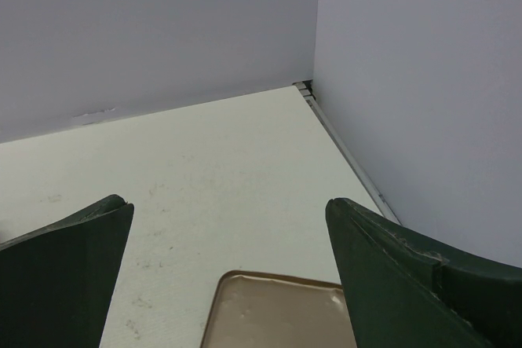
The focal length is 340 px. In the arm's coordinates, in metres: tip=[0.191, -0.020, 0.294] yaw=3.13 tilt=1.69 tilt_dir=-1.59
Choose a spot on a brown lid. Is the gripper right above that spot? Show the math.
Brown lid: at (272, 309)
Spot straight below the gripper: below the image
Gap right in the image ≈ 0.020 m
Gap up in the image ≈ 0.079 m
Image right, in the arm's axes = (cos(yaw), sin(yaw)) = (cos(3.13), sin(3.13)) = (-1.000, 0.012)
Image up, in the arm's axes = (-sin(yaw), cos(yaw)) = (-0.012, -1.000)
Move = gap right * image right + gap up * image up = 0.020 * (-1.000, 0.012) + 0.079 * (-0.012, -1.000) = (-0.021, -0.079) m
Goal = tip + move = (0.191, -0.020) + (-0.021, -0.079) = (0.170, -0.099) m
Distance to move = sqrt((-0.021)^2 + (-0.079)^2) = 0.082 m
Lined up (within 0.02 m)? 0.082 >= 0.02, so no
